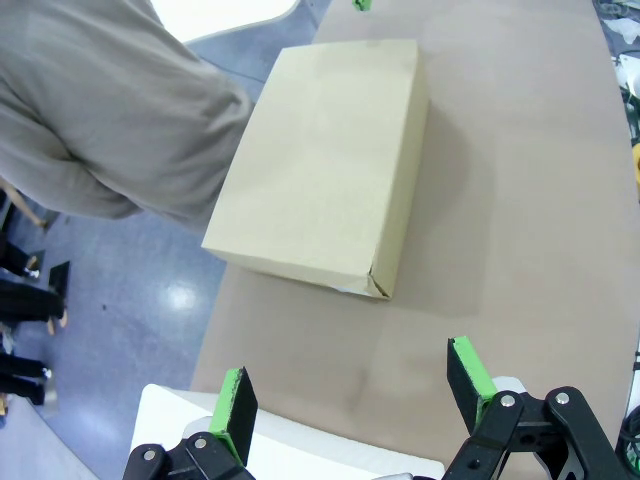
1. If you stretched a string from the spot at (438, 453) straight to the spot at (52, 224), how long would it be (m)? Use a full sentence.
The Euclidean distance from the spot at (438, 453) to the spot at (52, 224) measures 3.447 m.
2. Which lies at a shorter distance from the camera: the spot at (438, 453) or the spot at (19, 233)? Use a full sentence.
In this photo, of the spot at (438, 453) and the spot at (19, 233), the one closer to the camera is the spot at (438, 453).
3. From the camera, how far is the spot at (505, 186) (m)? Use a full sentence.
The spot at (505, 186) appears at a camera distance of 0.447 m.
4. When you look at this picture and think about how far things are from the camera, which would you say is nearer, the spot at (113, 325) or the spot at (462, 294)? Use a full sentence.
Of the two, the spot at (113, 325) and the spot at (462, 294), the one nearest the camera is the spot at (462, 294).
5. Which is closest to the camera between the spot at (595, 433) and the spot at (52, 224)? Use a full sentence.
Of the spot at (52, 224) and the spot at (595, 433), the one nearer the lens is the spot at (595, 433).
